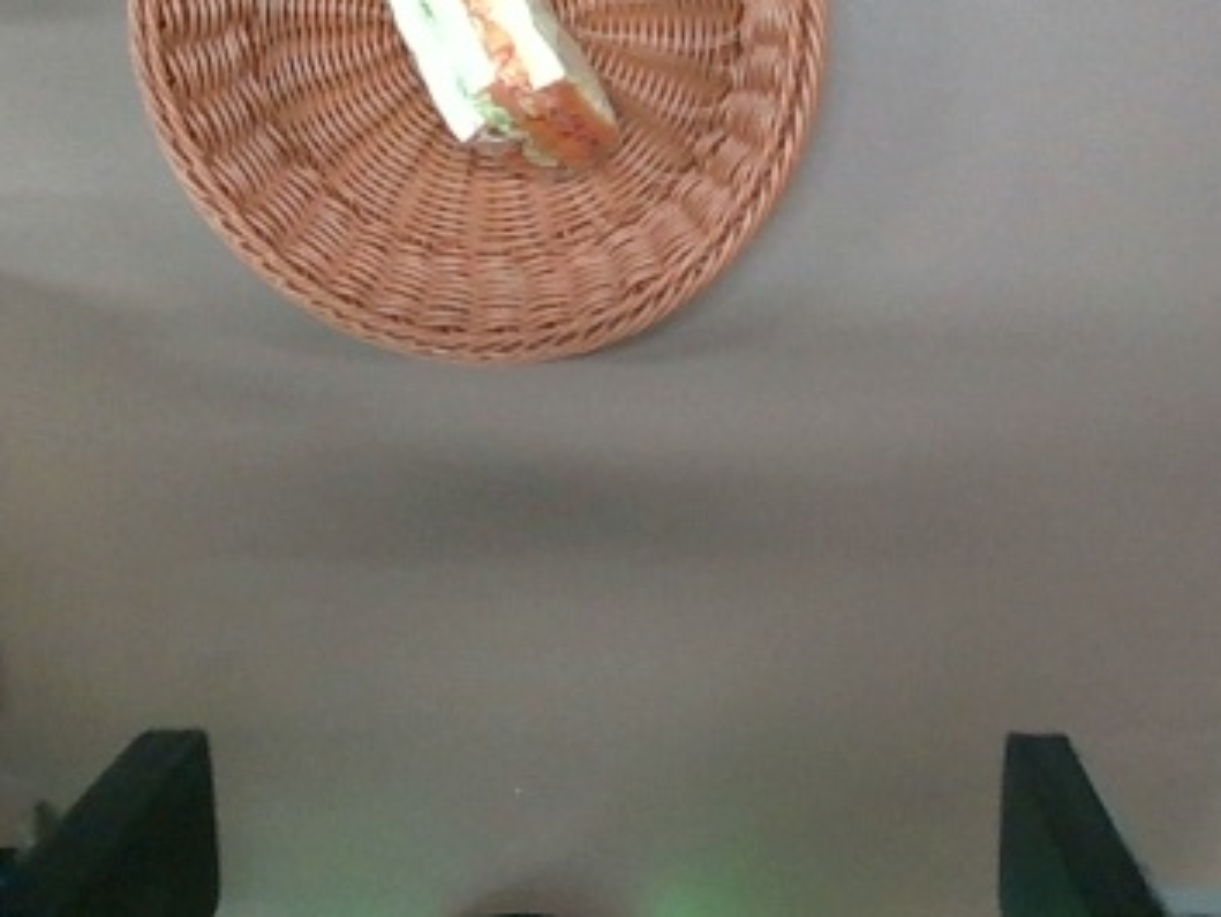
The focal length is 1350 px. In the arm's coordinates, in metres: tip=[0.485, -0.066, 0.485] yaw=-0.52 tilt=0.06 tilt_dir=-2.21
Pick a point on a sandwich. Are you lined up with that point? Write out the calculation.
Sandwich: at (506, 74)
Where the gripper would land: (692, 216)
Gap right in the image ~ -0.067 m
Gap up in the image ~ 0.067 m
Image right, in the arm's axes = (cos(yaw), sin(yaw)) = (cos(-0.52), sin(-0.52)) = (0.868, -0.497)
Image up, in the arm's axes = (-sin(yaw), cos(yaw)) = (0.497, 0.868)
Move = gap right * image right + gap up * image up = -0.067 * (0.868, -0.497) + 0.067 * (0.497, 0.868) = (-0.025, 0.091) m
New position = tip + move = (0.485, -0.066) + (-0.025, 0.091) = (0.460, 0.025) m
Length of the move = sqrt((-0.025)**2 + 0.091**2) = 0.094 m
Lined up (within 0.02 m)? 0.094 >= 0.02, so no
